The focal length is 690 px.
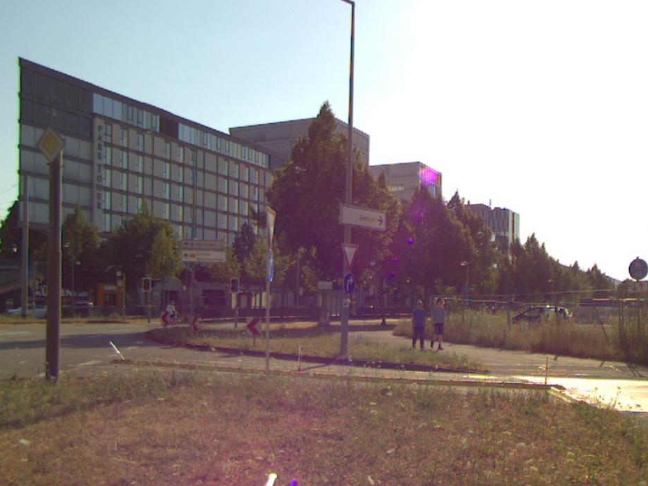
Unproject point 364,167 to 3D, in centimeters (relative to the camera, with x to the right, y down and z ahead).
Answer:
(281, -484, 4688)

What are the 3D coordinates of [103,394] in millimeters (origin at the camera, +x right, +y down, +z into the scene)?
(-2728, 1804, 8631)

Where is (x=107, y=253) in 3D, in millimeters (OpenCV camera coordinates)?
(-24478, 1255, 80256)

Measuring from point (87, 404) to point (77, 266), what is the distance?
71593mm

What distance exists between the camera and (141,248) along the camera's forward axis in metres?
81.1

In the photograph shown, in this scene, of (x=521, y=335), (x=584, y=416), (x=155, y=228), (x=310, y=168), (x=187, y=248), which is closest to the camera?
(x=584, y=416)

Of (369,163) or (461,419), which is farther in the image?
(369,163)

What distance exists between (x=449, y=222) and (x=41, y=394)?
57.3 m

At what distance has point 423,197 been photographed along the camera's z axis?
6601 centimetres

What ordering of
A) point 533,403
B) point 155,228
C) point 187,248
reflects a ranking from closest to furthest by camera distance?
1. point 533,403
2. point 187,248
3. point 155,228

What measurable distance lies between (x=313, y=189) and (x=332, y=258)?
4.44 metres

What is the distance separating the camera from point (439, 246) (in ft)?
211

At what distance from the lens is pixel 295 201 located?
146ft

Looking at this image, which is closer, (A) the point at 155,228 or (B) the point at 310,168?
(B) the point at 310,168

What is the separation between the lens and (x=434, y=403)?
823cm

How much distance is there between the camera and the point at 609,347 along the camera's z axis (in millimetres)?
18894

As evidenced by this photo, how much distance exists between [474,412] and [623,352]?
12725mm

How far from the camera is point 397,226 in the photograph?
55.9 meters

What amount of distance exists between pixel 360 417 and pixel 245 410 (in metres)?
1.33

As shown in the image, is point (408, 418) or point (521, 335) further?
point (521, 335)

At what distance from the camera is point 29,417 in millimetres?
6993

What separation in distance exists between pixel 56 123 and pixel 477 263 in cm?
6390

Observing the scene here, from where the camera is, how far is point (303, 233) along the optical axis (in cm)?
4503
